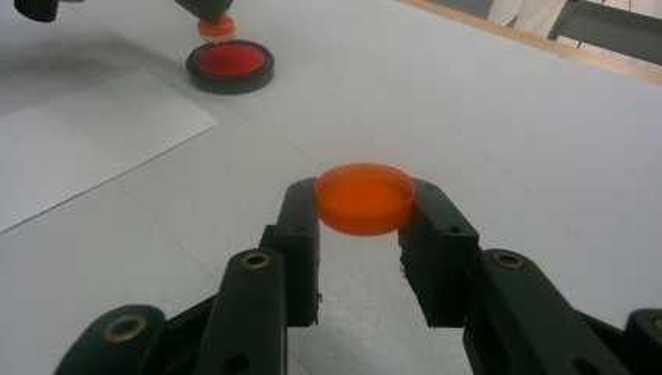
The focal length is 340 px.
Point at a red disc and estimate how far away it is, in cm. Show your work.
Position in the image: (227, 58)
Edge pixels: (195, 60), (264, 60)
Size in the image = 264 - 195 = 69 px
Physical size ≈ 5.4 cm
Distance = focal length · physical size / size in the image = 340 · 5.4 / 69 = 26.6 cm
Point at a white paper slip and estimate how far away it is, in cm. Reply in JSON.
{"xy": [78, 138], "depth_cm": 21.3}
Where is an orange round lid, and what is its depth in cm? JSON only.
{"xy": [364, 191], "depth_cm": 10.4}
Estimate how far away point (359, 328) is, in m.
0.143
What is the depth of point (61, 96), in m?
0.243
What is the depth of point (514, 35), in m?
0.423
